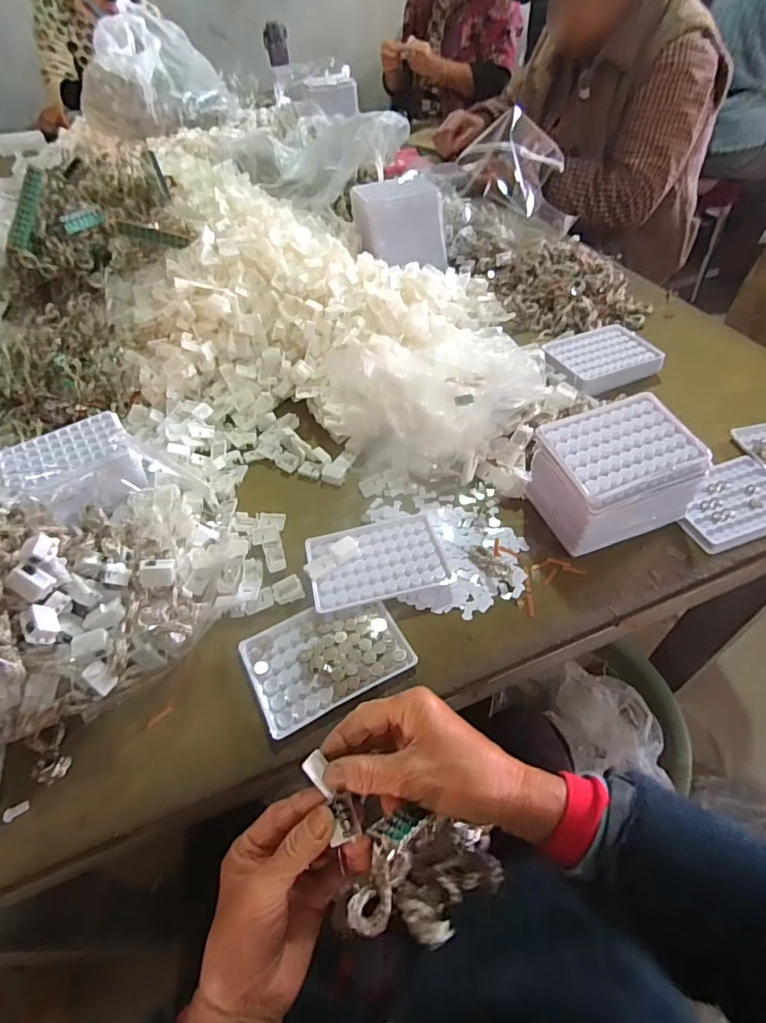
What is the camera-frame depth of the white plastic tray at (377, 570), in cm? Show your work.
Opposite edges: (309, 577), (440, 547)
Actual size across the view ≈ 13.0 cm
Size in the image = √((440 - 309)² + (577 - 547)²) = 134 px
Focal length ≈ 510 px
Depth = focal length · actual size / size in the image = 510 · 13.0 / 134 = 49.5 cm
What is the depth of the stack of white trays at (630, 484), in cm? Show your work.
Opposite edges: (530, 502), (701, 442)
Actual size across the view ≈ 17.8 cm
Size in the image = √((701 - 530)² + (502 - 442)²) = 181 px
Depth = focal length · actual size / size in the image = 510 · 17.8 / 181 = 50.2 cm
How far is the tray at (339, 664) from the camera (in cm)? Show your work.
Opposite edges: (254, 697), (394, 620)
Actual size across the view ≈ 13.7 cm
Size in the image = √((394 - 254)² + (697 - 620)²) = 160 px
Depth = focal length · actual size / size in the image = 510 · 13.7 / 160 = 43.7 cm
